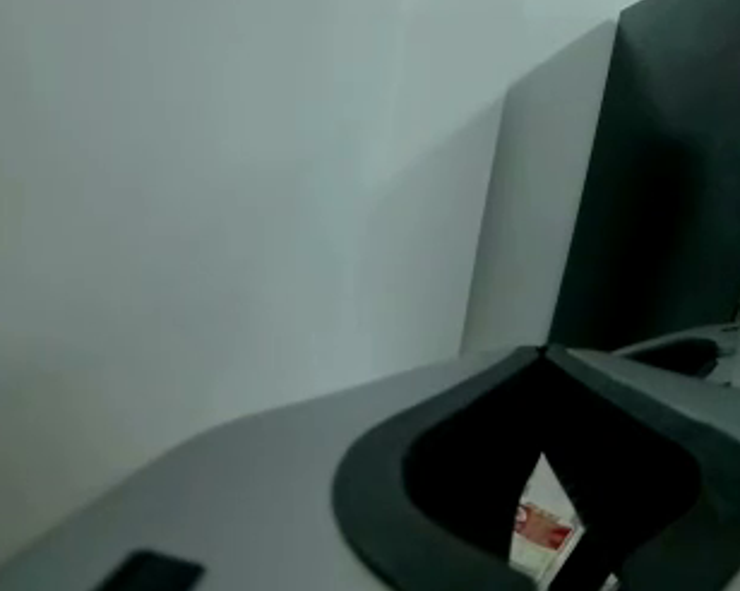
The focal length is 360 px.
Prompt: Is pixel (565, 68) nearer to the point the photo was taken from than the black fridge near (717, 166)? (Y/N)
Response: N.

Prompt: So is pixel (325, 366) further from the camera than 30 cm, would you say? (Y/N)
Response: Y.

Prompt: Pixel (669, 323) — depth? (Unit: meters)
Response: 0.300 m.

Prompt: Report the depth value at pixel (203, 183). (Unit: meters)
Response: 0.511 m.

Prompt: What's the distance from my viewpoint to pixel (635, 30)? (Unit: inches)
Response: 12.6 in.

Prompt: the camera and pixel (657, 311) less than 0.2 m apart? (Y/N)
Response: N.

